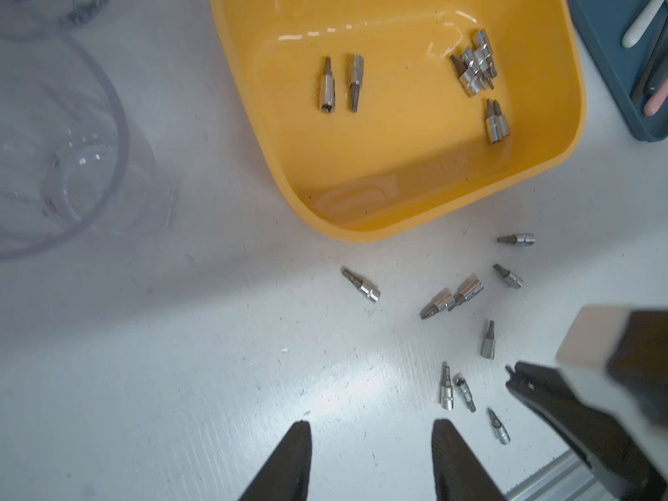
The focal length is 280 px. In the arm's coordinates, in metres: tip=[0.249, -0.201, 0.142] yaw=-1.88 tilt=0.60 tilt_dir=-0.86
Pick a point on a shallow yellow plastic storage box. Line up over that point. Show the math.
Shallow yellow plastic storage box: pixel (372, 171)
Spot straight below the gripper: (291, 335)
Offset right in the picture ≈ 0.066 m
Offset up in the picture ≈ 0.124 m
Picture right, in the arm's axes = (cos(yaw), sin(yaw)) = (cos(-1.88), sin(-1.88)) = (-0.304, -0.953)
Picture up, in the arm's axes = (-sin(yaw), cos(yaw)) = (0.953, -0.304)
Move = offset right × picture right + offset up × picture up = 0.066 × (-0.304, -0.953) + 0.124 × (0.953, -0.304) = (0.098, -0.101) m
New position = tip + move = (0.249, -0.201) + (0.098, -0.101) = (0.347, -0.302) m
Distance to move = √(0.098² + (-0.101)²) = 0.141 m
Lined up already (within 0.02 m)? 0.141 ≥ 0.02, so no
